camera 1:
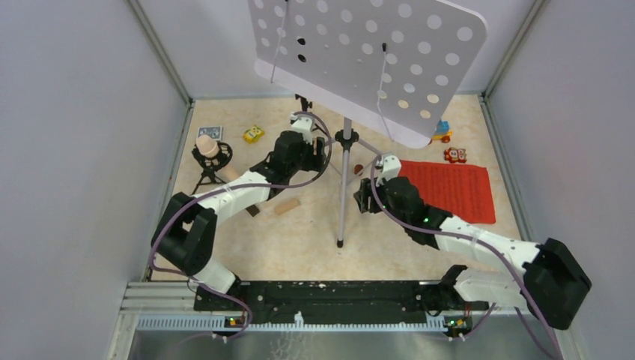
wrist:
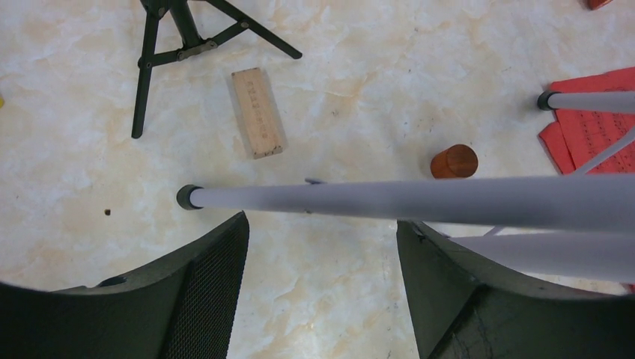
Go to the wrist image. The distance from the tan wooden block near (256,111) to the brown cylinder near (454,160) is 16.9 centimetres.
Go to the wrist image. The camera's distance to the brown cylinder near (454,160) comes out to 26.7 centimetres.
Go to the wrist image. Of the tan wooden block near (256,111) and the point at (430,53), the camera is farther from the point at (430,53).
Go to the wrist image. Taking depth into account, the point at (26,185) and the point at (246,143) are 17.1 centimetres apart.
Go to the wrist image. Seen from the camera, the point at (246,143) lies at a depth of 27.8 centimetres.
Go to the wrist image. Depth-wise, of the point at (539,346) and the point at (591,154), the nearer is the point at (539,346).
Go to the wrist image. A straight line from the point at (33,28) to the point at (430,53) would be 35.7 centimetres long.
